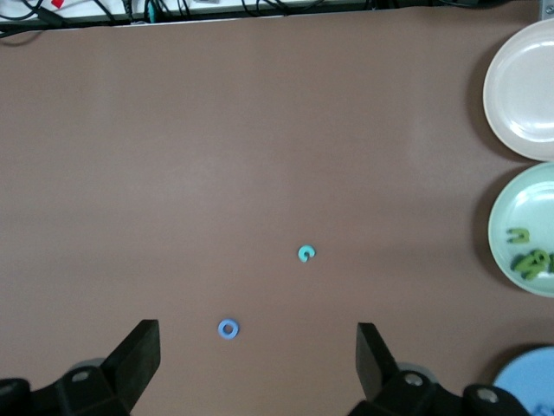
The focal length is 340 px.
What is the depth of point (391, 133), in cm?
52.0
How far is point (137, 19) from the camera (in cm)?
54.8
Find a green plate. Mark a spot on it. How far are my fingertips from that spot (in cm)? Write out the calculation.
Where the fingertips would meet: at (258, 338), depth: about 16.4 cm
Green plate: at (522, 214), depth: about 50.3 cm
Forward = object depth - fingertip depth = 50.3 - 16.4 = 33.9 cm
Right of the fingertips: about 37.7 cm
Down from the fingertips: about -5.8 cm
Total distance = sqrt(forward^2 + right^2 + down^2) = sqrt(33.9^2 + 37.7^2 + (-5.8)^2) = 51.0 cm
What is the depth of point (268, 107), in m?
0.534
